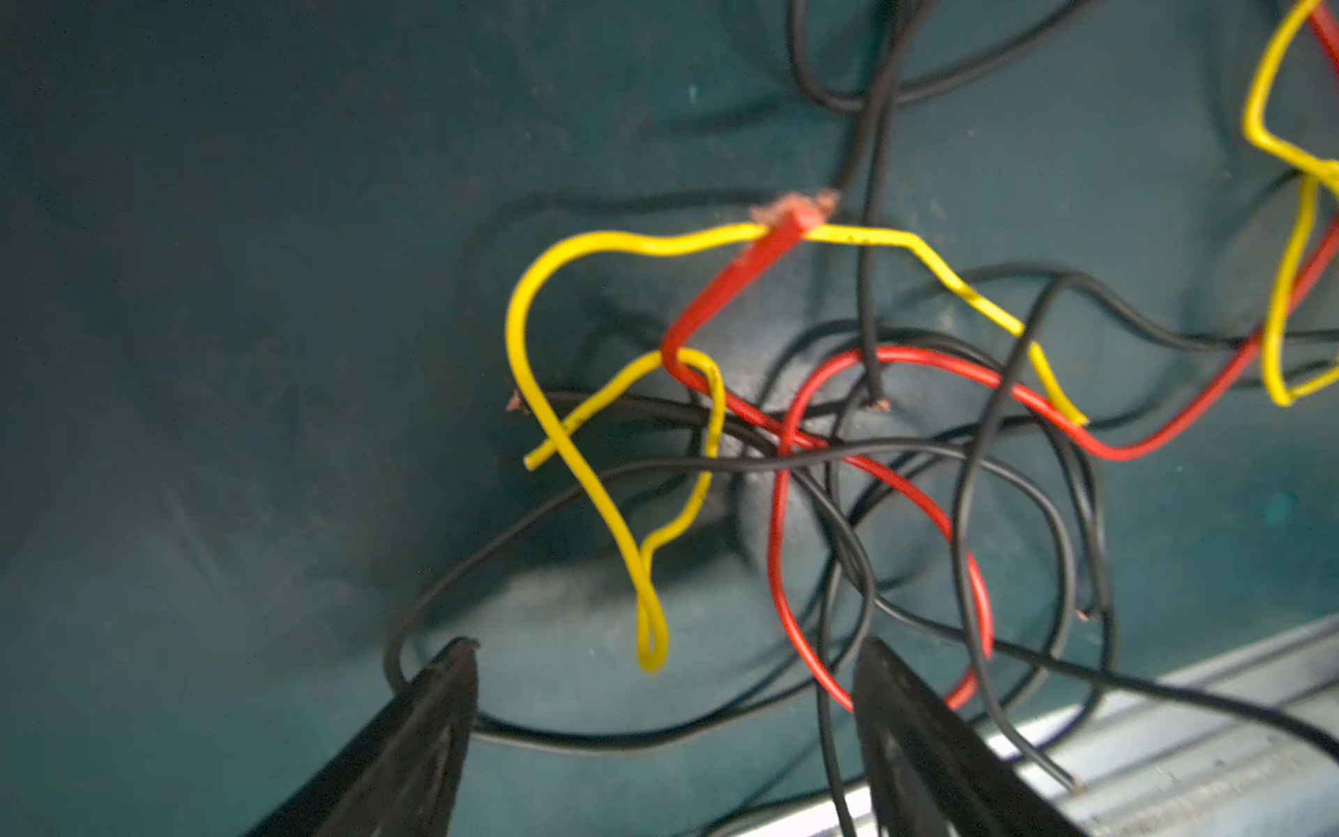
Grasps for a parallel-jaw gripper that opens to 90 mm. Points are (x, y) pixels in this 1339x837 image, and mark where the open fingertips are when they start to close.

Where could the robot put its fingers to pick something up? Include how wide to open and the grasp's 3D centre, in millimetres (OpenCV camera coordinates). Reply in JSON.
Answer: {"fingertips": [[848, 578], [975, 571]], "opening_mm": 40, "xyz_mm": [70, 44, 129]}

